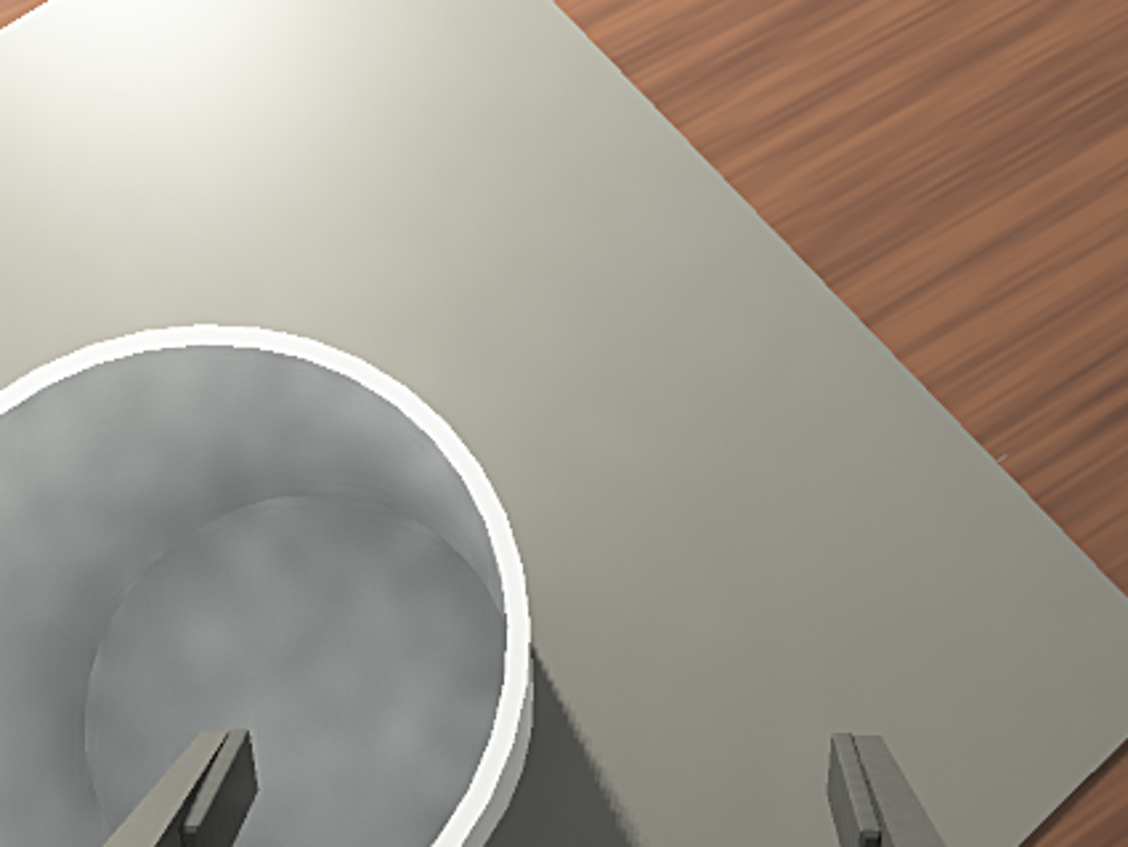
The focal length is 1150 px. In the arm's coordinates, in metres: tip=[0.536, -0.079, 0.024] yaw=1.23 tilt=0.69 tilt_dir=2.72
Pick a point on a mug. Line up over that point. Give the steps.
Mug: pixel (163, 619)
Going straight down, the gripper lands at: (540, 785)
Offset right in the picture ≈ -0.077 m
Offset up in the picture ≈ 0.032 m
Picture right, in the arm's axes = (cos(yaw), sin(yaw)) = (cos(1.23), sin(1.23)) = (0.334, 0.942)
Picture up, in the arm's axes = (-sin(yaw), cos(yaw)) = (-0.942, 0.334)
Move = offset right * picture right + offset up * picture up = -0.077 * (0.334, 0.942) + 0.032 * (-0.942, 0.334) = (-0.056, -0.062) m
Goal = tip + move = (0.536, -0.079) + (-0.056, -0.062) = (0.480, -0.141) m
Distance to move = sqrt((-0.056)^2 + (-0.062)^2) = 0.084 m
Already lined up (within 0.02 m)? 0.084 >= 0.02, so no
